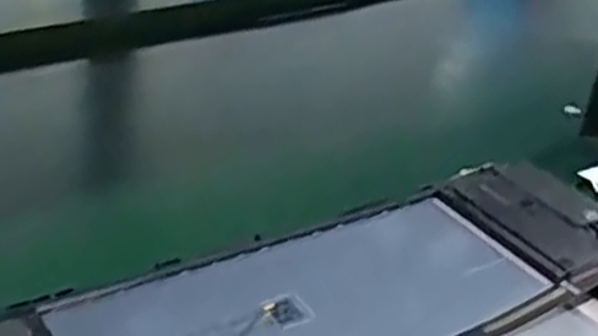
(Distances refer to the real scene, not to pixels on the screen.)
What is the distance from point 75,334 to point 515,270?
0.12m

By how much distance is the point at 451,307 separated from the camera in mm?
234

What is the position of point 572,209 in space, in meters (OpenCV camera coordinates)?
(0.085, 0.013, 0.274)

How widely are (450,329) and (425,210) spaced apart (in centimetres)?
5.6

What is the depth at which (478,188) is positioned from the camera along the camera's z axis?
28.2 cm

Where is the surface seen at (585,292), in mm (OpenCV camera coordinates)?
(79, 34, 242)

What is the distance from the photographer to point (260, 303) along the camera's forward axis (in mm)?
223

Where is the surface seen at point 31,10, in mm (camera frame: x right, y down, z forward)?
(-406, -239, 1325)

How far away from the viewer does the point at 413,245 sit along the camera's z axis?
258 millimetres

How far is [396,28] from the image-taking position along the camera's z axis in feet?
3.48

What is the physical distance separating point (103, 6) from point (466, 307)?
941 millimetres

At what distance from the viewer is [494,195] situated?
0.28 m

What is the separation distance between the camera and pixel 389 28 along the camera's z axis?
1.06m

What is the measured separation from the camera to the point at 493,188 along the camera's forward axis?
281mm

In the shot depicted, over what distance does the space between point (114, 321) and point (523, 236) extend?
0.400 ft

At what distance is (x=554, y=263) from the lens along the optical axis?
9.82 inches
